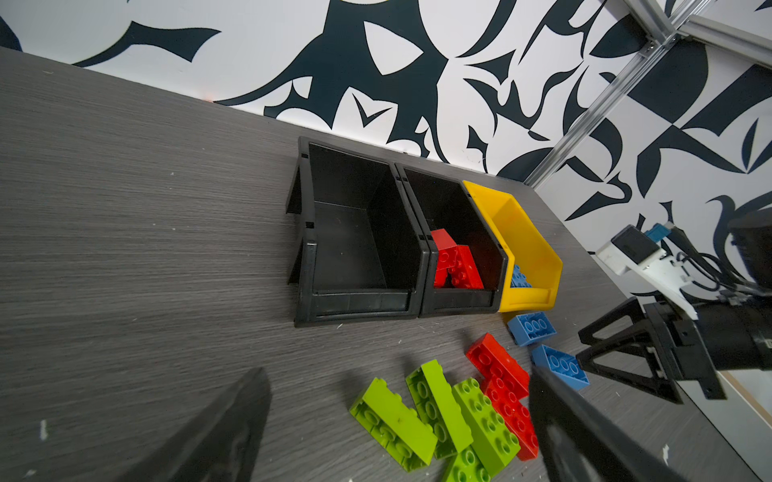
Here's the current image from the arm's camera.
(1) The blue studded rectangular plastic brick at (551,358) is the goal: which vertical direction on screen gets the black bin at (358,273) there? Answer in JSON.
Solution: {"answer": "down"}
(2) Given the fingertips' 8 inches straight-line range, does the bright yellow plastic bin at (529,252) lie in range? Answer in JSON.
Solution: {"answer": false}
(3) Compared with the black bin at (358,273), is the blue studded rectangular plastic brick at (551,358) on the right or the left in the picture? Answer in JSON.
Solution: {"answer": "right"}
